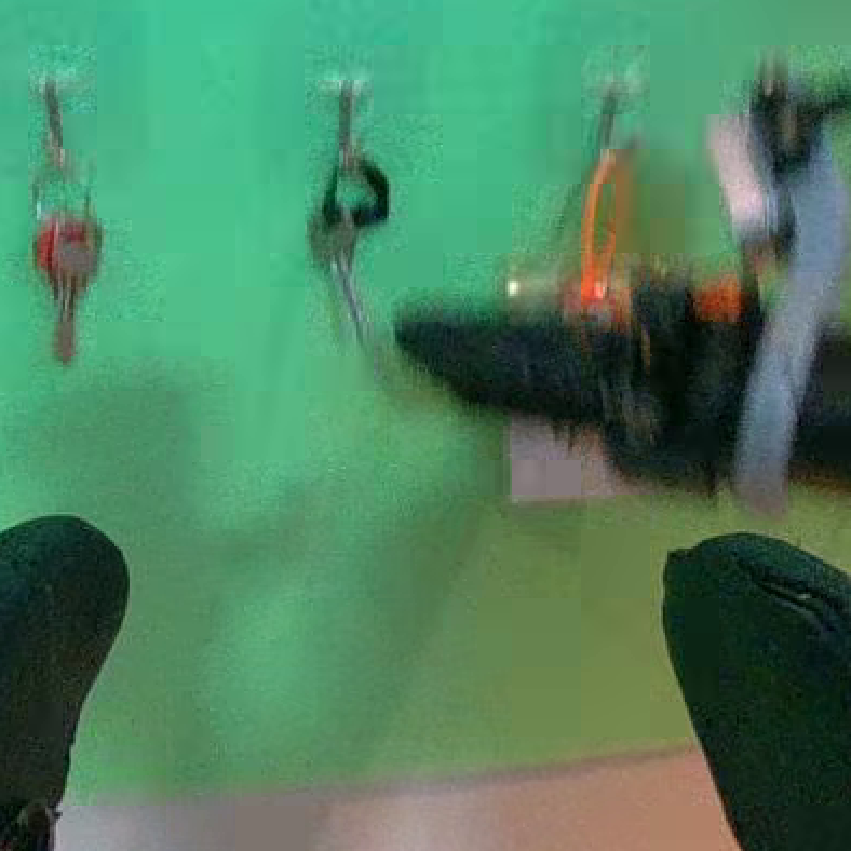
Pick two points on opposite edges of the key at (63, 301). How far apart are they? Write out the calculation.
Actual size ≈ 4.7 cm
Edges: (59, 359), (71, 214)
Apparent size = √((71 − 59)² + (359 − 214)²) = 145 px
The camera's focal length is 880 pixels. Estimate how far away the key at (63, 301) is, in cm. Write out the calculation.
Depth = focal length × actual size ÷ apparent size = 880 × 4.7 ÷ 145 = 28.5 cm
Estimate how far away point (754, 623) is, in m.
0.08
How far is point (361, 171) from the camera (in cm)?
28.0
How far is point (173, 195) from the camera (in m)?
0.27
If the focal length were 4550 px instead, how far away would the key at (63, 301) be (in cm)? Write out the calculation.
Depth = focal length × actual size ÷ apparent size = 4550 × 4.7 ÷ 145 = 147.5 cm
